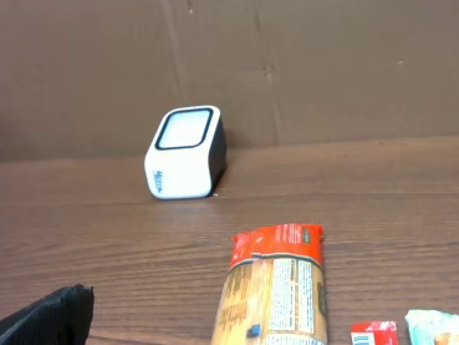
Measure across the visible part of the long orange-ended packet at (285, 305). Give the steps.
Physical size ≈ 8.4 cm
Opposite edges: (219, 305), (325, 305)
Size in pixels = 325 − 219 = 106 px
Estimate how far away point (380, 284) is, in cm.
34.6
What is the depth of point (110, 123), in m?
0.702
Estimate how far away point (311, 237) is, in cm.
37.6
